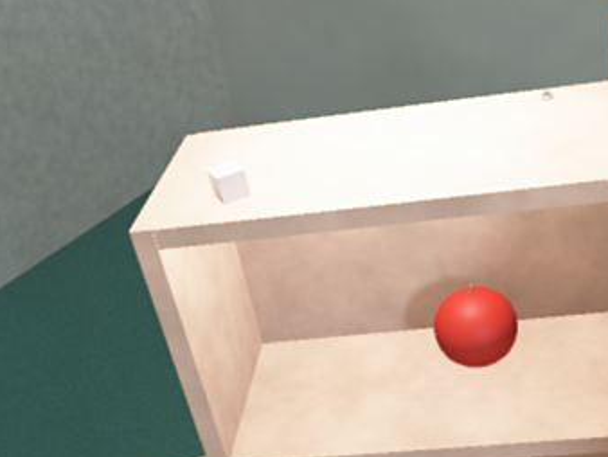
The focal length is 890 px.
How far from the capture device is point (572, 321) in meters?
0.841

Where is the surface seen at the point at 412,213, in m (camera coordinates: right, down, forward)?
(0.076, -0.011, 0.622)

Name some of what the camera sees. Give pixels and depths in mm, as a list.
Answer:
- cube [229, 182]: 665 mm

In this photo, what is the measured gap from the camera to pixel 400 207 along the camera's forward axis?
621mm

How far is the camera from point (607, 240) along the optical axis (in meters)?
0.806

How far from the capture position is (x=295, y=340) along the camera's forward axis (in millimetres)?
906

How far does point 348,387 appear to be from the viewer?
2.690 feet

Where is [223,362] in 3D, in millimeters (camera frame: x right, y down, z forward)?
(-70, 118, 781)

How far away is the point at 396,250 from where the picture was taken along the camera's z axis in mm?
841

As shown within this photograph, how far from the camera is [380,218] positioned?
0.628 metres

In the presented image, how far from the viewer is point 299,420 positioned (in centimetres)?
79.3
